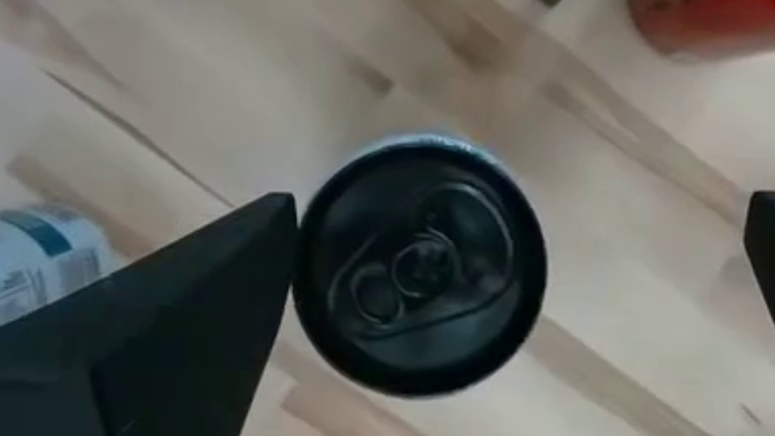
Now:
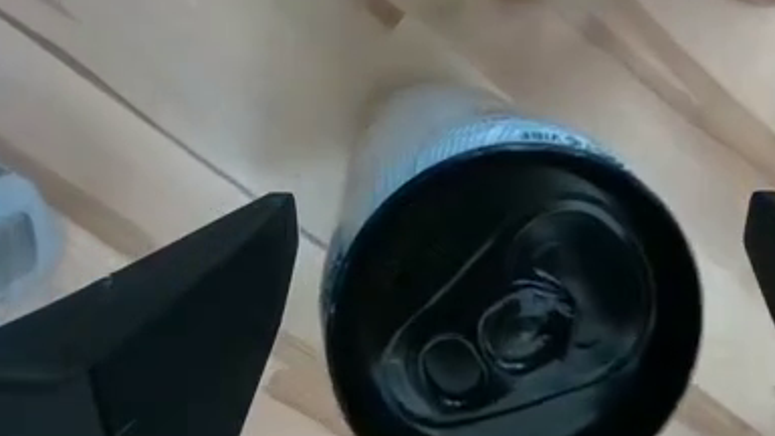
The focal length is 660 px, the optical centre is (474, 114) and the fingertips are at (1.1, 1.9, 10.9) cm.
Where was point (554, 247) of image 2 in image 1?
[441, 213]
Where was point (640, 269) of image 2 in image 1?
[504, 230]
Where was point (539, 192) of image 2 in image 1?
[430, 177]
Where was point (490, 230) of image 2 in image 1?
[398, 202]
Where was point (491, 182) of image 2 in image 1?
[398, 170]
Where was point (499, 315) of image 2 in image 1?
[405, 259]
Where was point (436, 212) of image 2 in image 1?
[361, 191]
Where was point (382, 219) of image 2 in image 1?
[324, 196]
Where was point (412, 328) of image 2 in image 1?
[348, 270]
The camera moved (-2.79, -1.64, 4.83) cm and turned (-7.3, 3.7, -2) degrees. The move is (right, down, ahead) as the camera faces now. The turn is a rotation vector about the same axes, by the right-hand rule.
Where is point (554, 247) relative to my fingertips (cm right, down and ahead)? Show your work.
In image 1: (441, 213)
Lens distortion: small
Without the rotation = (441, 213) rotated by (7.3, -3.7, 2) degrees = (397, 127)
Parallax in x = 397 - 554 = -157 px
Pixels from centre = 397 - 474 = -77 px
Depth = (focal length × move right - pixels from centre × move ahead) / parallax = (660 × (-2.79) - (-77) × 4.83) / (-157) = (-1841.4 - (-371.91)) / (-157) = -1469.49 / (-157) = 9.4 cm
Right of the camera = (x - centre x) × depth / focal length = (554 - 474) × 9.4 / 660 = 1.1 cm
Down from the camera = (y - centre y) × depth / focal length = (247 - 114) × 9.4 / 660 = 1.9 cm
From the fingertips = (right, down, depth) - fingertips = (1.1, 1.9, 9.4) - (1.1, 1.9, 10.9) = (0.0, 0.0, -1.5) cm
Would the fingertips close on that exact spot? yes
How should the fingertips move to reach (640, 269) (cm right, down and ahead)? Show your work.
In image 1: (504, 230)
Lens distortion: small
Without the rotation = (504, 230) rotated by (7.3, -3.7, 2) degrees = (459, 145)
Parallax in x = 459 - 640 = -181 px
Pixels from centre = 459 - 474 = -15 px
Depth = (focal length × move right - pixels from centre × move ahead) / parallax = (660 × (-2.79) - (-15) × 4.83) / (-181) = (-1841.4 - (-72.45)) / (-181) = -1768.95 / (-181) = 9.8 cm
Right of the camera = (x - centre x) × depth / focal length = (640 - 474) × 9.8 / 660 = 2.5 cm
Down from the camera = (y - centre y) × depth / focal length = (269 - 114) × 9.8 / 660 = 2.3 cm
From the fingertips = (right, down, depth) - fingertips = (2.5, 2.3, 9.8) - (1.1, 1.9, 10.9) = (1.4, 0.4, -1.1) cm
Would the fingertips close on that exact spot? yes
